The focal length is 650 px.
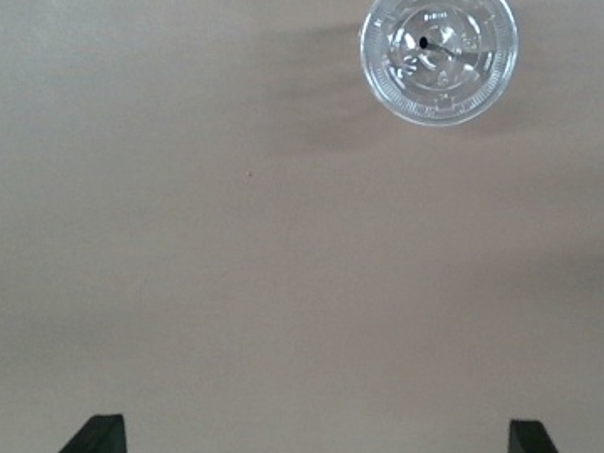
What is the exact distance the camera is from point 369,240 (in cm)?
57.8

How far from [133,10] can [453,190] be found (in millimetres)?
310

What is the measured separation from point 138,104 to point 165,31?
0.220ft

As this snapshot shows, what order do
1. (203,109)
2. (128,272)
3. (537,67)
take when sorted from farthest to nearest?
(128,272) → (203,109) → (537,67)

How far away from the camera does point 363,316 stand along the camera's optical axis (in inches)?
23.52

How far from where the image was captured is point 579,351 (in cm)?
58.6

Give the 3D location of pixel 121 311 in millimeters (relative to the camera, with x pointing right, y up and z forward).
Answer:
(-164, -77, 619)

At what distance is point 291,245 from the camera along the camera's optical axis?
1.924ft

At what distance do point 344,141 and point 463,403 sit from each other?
273mm

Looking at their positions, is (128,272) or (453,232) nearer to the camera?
(453,232)

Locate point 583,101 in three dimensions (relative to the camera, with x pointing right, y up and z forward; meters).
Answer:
(0.239, 0.106, 0.527)

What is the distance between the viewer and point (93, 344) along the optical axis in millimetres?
631

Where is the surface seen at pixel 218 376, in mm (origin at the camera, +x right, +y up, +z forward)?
(-76, -141, 627)

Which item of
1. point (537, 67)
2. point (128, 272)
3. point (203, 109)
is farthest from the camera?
point (128, 272)

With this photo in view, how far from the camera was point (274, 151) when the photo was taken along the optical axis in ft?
1.856

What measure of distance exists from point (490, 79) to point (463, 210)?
0.594 ft

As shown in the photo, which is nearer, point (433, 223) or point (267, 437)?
point (433, 223)

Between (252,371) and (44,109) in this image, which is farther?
(252,371)

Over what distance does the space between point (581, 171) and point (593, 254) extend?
7.7cm

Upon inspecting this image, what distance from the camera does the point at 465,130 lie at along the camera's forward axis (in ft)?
1.785

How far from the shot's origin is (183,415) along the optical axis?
641 mm

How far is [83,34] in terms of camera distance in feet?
1.827

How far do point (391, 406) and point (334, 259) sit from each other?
0.156m
